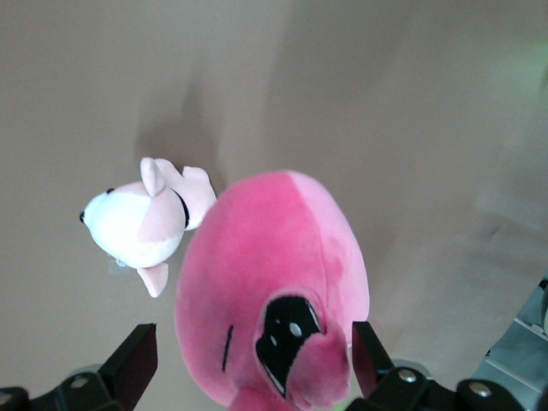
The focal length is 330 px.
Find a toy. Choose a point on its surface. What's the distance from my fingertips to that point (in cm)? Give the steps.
Where the fingertips would meet: at (254, 327), depth ≈ 16.4 cm
Toy: at (272, 291), depth ≈ 16.4 cm
Ahead = object depth − fingertip depth = 16.4 − 16.4 = 0.0 cm
Right of the fingertips ≈ 0.9 cm
Down from the fingertips ≈ -1.8 cm
Distance = √(ahead² + right² + down²) = √(0.0² + 0.9² + (-1.8)²) = 2.0 cm
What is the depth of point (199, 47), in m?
0.451
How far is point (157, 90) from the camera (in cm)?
46.6
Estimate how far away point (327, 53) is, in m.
0.472
